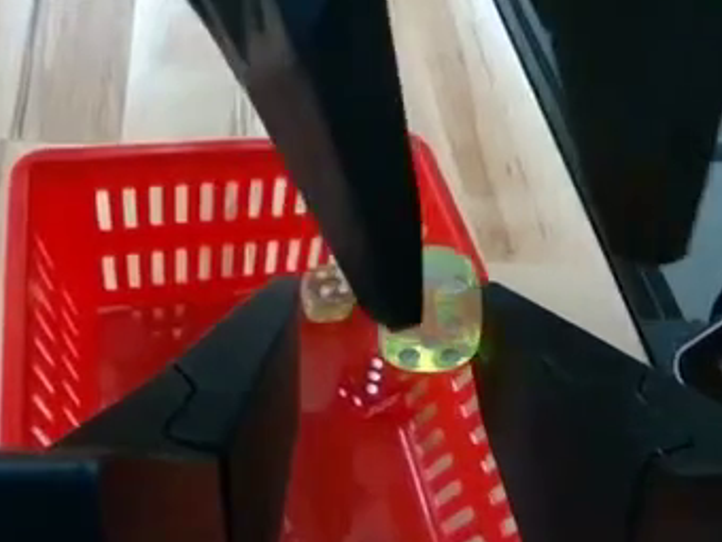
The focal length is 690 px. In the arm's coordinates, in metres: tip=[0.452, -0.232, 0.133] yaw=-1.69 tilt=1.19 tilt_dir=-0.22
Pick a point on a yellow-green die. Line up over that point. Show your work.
Yellow-green die: pixel (430, 324)
Going straight down, the gripper lands at: (386, 320)
Error right in the image: about 0.002 m
Error up in the image: about -0.009 m
Image right, in the arm's axes = (cos(yaw), sin(yaw)) = (cos(-1.69), sin(-1.69)) = (-0.119, -0.993)
Image up, in the arm's axes = (-sin(yaw), cos(yaw)) = (0.993, -0.119)
Move = error right * image right + error up * image up = 0.002 * (-0.119, -0.993) + (-0.009) * (0.993, -0.119) = (-0.009, -0.001) m
Goal = tip + move = (0.452, -0.232) + (-0.009, -0.001) = (0.443, -0.233) m
Length of the move = sqrt((-0.009)^2 + (-0.001)^2) = 0.009 m
Lined up before the move (within 0.02 m)? 0.009 < 0.02, so yes
